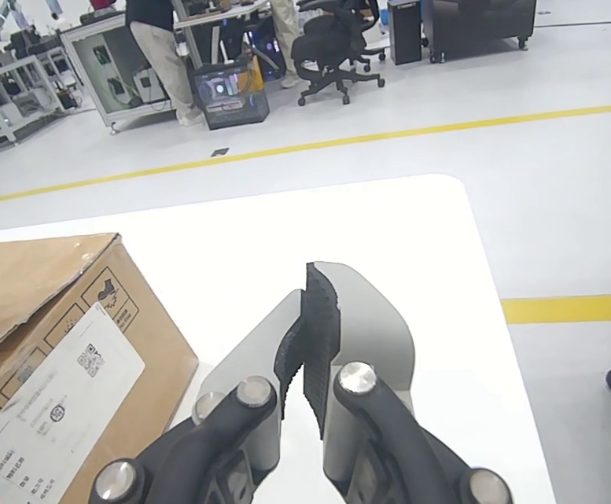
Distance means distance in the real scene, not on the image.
The segment joining pixel (73, 165) and pixel (38, 126) has a length of 215 centimetres.
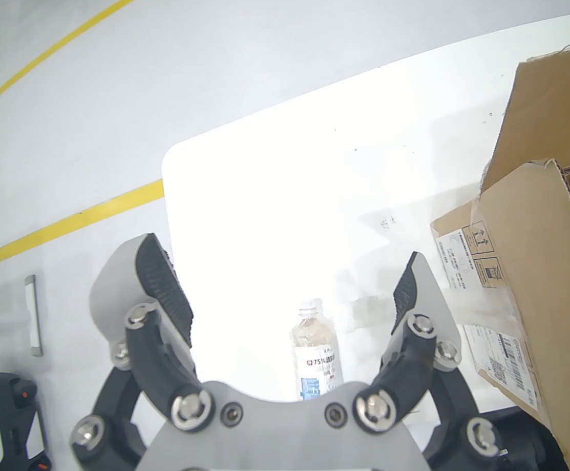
The segment joining the bottle at (315, 350) and pixel (279, 29) has a length of 147 centimetres.
